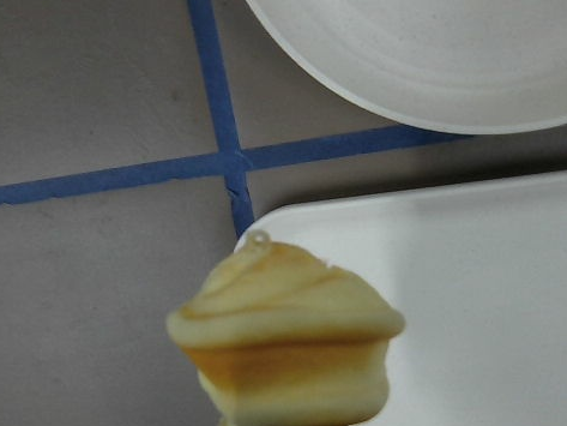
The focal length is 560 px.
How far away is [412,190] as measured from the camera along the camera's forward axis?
23.9cm

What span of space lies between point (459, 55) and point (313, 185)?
0.254ft

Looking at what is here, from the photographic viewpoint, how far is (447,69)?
0.722 ft

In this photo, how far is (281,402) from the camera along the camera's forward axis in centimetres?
12.9

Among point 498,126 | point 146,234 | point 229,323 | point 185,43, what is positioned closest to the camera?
point 229,323

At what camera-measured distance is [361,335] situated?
0.132 metres

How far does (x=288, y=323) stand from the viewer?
5.10 inches

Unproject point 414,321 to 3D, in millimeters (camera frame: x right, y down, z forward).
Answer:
(60, 50, 260)

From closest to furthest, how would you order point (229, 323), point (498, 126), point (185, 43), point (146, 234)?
1. point (229, 323)
2. point (498, 126)
3. point (185, 43)
4. point (146, 234)

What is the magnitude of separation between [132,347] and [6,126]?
124 millimetres

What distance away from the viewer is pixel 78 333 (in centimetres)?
28.3

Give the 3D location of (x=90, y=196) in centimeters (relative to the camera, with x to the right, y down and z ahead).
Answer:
(-9.1, -0.8, 25.9)

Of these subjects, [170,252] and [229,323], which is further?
[170,252]

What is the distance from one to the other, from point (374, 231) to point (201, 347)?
134 mm

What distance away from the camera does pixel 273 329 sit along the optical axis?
129mm

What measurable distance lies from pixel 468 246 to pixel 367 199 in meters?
0.052

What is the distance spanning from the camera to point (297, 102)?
0.236 m

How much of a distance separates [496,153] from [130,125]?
15.7 cm

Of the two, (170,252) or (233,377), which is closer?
(233,377)

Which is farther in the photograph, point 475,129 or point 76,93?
point 76,93

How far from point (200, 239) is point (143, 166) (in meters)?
0.043

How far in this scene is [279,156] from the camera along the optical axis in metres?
0.244

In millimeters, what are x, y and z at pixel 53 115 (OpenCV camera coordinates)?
(-104, -44, 248)
